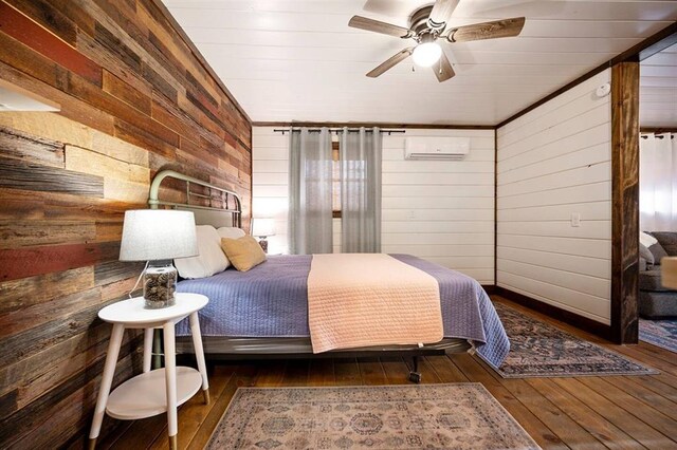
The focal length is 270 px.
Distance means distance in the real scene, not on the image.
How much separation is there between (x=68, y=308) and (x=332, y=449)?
51.8 inches

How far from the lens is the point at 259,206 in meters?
3.78

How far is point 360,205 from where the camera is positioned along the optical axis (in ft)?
12.5

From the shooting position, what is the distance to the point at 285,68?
2469 mm

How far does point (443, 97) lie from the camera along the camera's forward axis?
3.09 meters

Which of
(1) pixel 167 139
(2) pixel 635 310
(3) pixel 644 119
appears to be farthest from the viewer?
(3) pixel 644 119

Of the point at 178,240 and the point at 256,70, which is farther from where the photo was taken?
the point at 256,70

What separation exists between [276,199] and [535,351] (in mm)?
3318

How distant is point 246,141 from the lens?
3635 mm

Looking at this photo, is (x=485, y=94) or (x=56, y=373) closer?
(x=56, y=373)

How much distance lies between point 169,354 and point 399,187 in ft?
11.1

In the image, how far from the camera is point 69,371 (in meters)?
1.13

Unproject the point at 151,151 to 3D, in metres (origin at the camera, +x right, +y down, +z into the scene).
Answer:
(-1.18, -0.46, 1.69)

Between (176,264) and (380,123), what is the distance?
318cm

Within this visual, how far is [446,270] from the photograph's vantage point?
6.66 feet

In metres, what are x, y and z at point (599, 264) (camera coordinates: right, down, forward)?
(2.43, 0.37, 2.49)

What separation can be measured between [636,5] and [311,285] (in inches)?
110

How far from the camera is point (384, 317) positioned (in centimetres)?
164

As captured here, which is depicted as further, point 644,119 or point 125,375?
point 644,119

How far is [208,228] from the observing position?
2098 mm

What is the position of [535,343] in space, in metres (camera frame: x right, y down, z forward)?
(1.69, 1.02, 2.29)

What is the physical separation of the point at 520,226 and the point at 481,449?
302 cm

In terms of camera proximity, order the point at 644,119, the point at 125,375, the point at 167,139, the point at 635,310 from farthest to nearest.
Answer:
the point at 644,119
the point at 635,310
the point at 167,139
the point at 125,375
